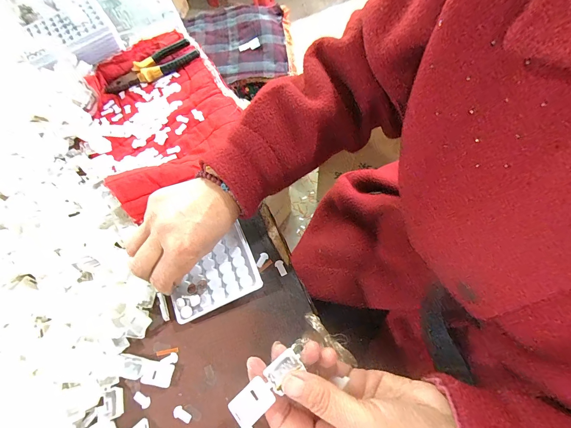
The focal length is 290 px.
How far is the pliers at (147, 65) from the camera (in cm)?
44.9
